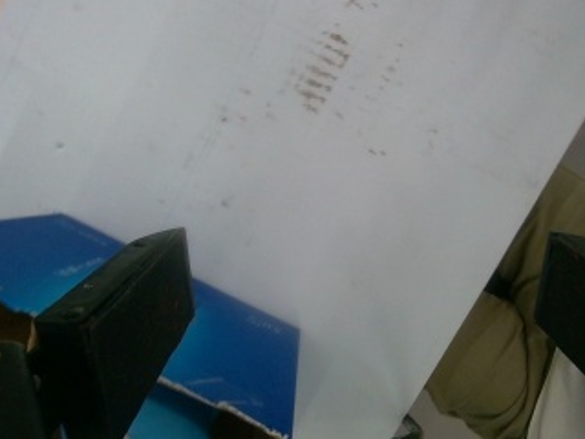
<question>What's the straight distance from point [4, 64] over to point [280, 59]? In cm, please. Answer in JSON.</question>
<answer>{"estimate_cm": 23.9}</answer>
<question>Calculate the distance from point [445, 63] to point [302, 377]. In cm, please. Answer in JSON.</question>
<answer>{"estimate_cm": 32.7}</answer>
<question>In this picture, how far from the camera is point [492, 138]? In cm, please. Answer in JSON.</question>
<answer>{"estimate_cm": 36.0}</answer>
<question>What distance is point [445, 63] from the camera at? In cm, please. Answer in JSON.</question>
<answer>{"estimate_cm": 35.4}</answer>
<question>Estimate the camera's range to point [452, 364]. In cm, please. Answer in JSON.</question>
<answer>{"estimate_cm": 46.6}</answer>
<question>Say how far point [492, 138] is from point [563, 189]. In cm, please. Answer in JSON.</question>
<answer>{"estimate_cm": 18.8}</answer>
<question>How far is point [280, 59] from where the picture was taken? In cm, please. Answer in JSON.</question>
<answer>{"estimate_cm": 35.8}</answer>
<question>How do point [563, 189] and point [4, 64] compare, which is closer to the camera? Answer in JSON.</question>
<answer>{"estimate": "point [4, 64]"}</answer>
